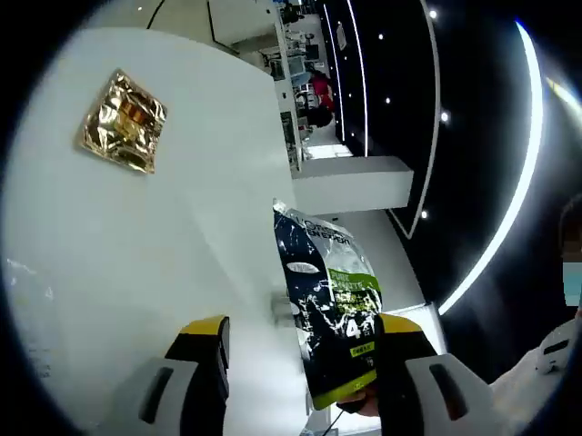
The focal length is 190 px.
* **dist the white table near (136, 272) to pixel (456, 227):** 10 ft
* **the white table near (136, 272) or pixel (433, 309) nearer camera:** the white table near (136, 272)
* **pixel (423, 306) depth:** 8 ft
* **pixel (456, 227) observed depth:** 7 ft
